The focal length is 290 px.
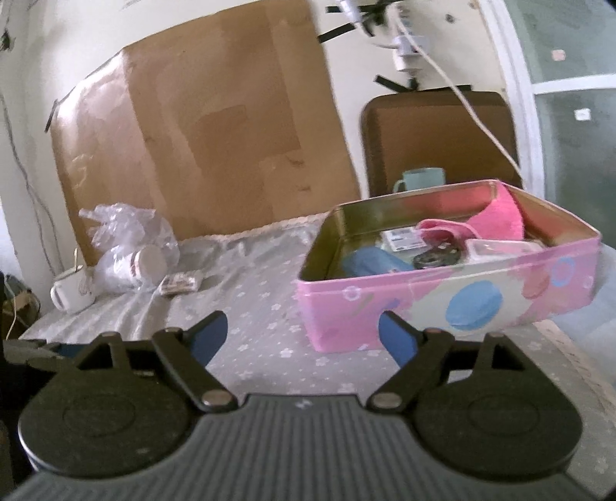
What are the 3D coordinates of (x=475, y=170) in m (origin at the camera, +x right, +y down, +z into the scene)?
(0.347, -0.159, 0.489)

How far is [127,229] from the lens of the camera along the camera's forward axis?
52.7 centimetres

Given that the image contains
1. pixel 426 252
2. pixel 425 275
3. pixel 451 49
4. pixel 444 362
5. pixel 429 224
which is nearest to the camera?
pixel 444 362

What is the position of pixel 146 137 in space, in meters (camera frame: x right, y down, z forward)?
(-0.334, -0.237, 0.511)

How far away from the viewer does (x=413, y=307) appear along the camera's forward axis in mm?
202

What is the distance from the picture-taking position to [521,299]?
0.586 ft

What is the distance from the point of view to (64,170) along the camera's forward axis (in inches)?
21.69

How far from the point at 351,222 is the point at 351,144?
0.519 ft

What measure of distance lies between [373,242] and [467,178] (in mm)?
256

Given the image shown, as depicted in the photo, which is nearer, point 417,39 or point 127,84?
point 417,39

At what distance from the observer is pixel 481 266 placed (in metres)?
0.178

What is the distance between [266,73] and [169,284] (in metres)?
0.419

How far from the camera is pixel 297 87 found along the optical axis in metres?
0.480

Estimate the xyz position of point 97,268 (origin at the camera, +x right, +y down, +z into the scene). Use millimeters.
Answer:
(-452, 41, 512)

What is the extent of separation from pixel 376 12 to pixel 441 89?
0.200 meters

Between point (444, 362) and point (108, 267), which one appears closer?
point (444, 362)

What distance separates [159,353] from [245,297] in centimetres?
30.8

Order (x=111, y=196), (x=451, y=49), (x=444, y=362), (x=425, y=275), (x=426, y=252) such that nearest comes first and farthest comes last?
(x=444, y=362)
(x=425, y=275)
(x=426, y=252)
(x=451, y=49)
(x=111, y=196)

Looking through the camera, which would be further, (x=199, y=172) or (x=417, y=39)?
(x=199, y=172)

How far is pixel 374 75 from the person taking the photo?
46.8cm

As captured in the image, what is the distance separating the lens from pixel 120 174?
1.793 ft

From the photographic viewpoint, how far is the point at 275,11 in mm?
419

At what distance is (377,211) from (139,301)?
1.464 feet
